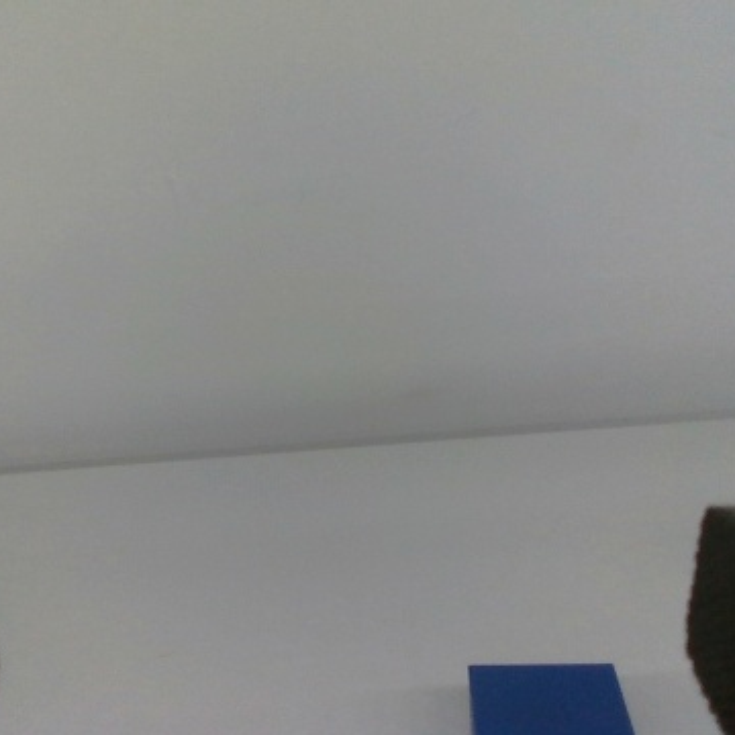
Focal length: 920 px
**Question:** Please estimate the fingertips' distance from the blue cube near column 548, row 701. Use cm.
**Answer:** About 23.2 cm.

